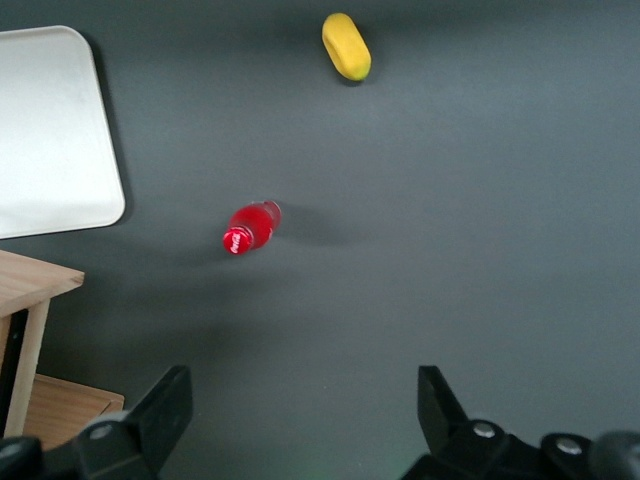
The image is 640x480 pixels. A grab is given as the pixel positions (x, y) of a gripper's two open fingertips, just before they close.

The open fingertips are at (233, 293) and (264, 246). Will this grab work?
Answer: No

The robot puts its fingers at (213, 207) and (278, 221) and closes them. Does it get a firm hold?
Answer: No

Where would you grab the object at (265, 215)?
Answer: [[211, 232], [274, 234]]

